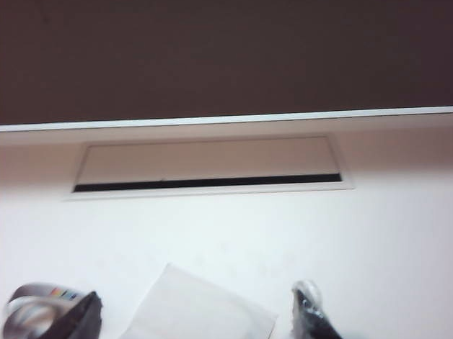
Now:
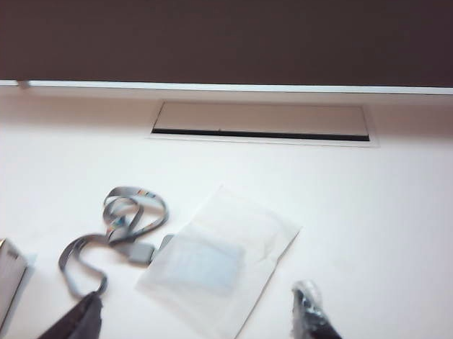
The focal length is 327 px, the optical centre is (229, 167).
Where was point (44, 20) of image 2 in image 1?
out of view
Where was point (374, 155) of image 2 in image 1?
[350, 200]
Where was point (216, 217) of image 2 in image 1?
[163, 314]
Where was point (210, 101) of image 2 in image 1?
[149, 140]
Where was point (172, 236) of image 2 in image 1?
out of view
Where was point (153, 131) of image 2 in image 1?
[75, 189]
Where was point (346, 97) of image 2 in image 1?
[309, 125]
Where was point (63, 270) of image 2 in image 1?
out of view
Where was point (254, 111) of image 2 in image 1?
[205, 151]
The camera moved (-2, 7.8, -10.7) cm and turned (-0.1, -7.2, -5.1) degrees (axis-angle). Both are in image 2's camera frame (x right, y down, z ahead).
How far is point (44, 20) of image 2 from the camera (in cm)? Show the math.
Same point in image 1: out of view, so can't triangulate
Depth ≈ 57.7 cm
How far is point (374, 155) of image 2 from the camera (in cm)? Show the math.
Same point in image 1: (350, 200)
Lens distortion: small
With the camera's turn undone = (350, 200) rotated by (0.1, 7.2, 5.1) degrees = (395, 214)
Shift in y = 214 - 155 = 59 px
Pixels from centre = 214 - 167 = 47 px
Depth = (focal length * move down - pixels from centre * move ahead) / shift = (327 * 7.8 - 47 * (-10.7)) / 59 = (2550.6 - (-502.9)) / 59 = 3053.5 / 59 = 51.8 cm
